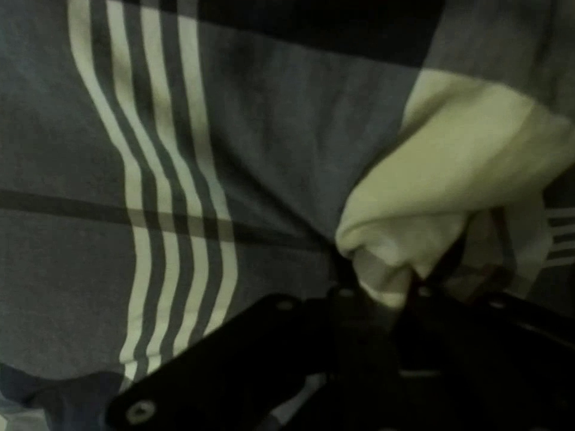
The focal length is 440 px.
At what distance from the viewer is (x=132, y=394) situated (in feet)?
0.287

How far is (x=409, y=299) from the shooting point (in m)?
0.124

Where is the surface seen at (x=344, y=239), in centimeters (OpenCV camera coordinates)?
(1.7, 0.7, 13.3)

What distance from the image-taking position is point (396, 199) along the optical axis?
0.411ft

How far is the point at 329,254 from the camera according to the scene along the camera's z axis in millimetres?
156

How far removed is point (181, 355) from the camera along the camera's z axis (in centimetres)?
9.9

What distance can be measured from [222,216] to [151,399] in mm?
83

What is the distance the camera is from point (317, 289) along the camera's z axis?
16.0cm

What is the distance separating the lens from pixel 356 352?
9.4 centimetres

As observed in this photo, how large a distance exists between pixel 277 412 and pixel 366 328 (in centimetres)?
3.6

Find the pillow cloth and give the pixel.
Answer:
[282,120]

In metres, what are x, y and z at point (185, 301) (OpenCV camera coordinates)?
(-0.041, 0.034, 0.174)

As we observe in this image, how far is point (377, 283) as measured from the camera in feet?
0.416
